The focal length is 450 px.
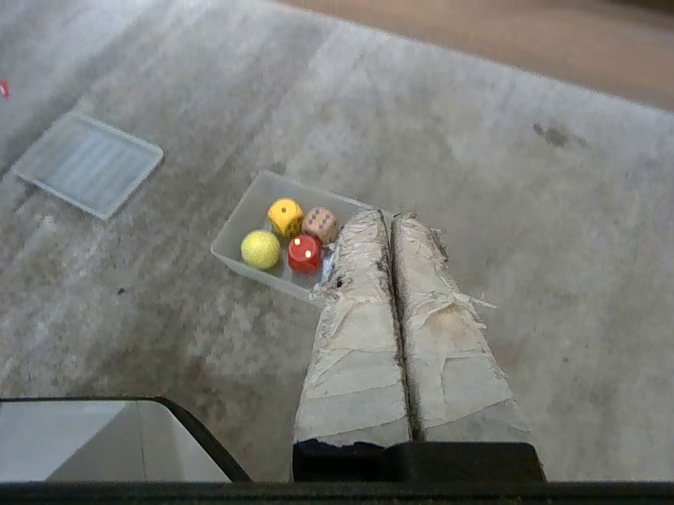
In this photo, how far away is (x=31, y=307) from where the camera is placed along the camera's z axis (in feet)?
2.587

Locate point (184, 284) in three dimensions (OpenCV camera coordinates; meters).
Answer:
(-0.263, 0.055, 0.784)

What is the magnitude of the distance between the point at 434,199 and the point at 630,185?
0.361 meters

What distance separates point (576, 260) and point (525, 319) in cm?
14.6

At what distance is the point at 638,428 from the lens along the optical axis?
0.626 metres

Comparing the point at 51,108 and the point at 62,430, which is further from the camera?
the point at 51,108

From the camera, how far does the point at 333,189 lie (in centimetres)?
85.1

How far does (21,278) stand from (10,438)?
0.468 m

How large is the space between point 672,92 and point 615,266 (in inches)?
18.07

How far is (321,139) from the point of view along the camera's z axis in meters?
0.910

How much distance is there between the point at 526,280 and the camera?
735mm

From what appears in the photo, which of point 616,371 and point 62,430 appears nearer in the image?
point 62,430

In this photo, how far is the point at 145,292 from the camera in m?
0.783

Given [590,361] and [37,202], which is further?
[37,202]

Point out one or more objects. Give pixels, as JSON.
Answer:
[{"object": "clear box", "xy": [247, 228]}]

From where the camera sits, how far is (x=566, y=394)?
64.9cm

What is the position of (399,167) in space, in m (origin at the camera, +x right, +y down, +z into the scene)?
(0.119, -0.162, 0.864)

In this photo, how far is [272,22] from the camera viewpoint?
3.611 ft
